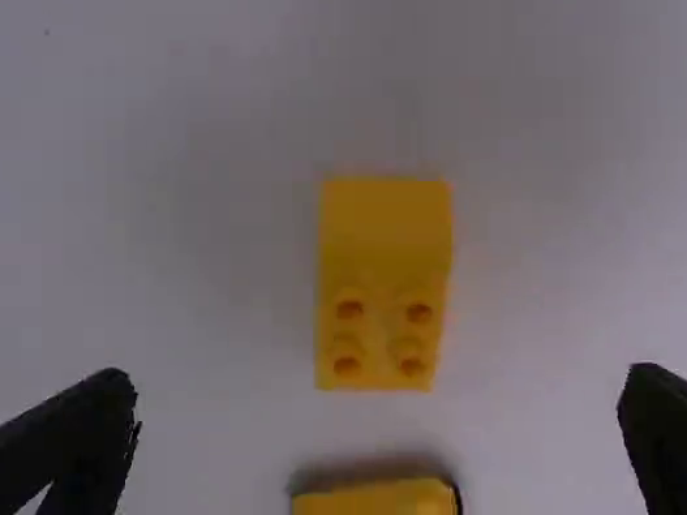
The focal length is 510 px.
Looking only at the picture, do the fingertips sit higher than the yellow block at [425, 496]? Yep
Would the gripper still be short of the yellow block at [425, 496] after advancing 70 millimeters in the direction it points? Nope
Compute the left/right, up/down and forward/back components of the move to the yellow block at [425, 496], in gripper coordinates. Right: 1.4 centimeters; down: 7.2 centimeters; forward: 2.9 centimeters
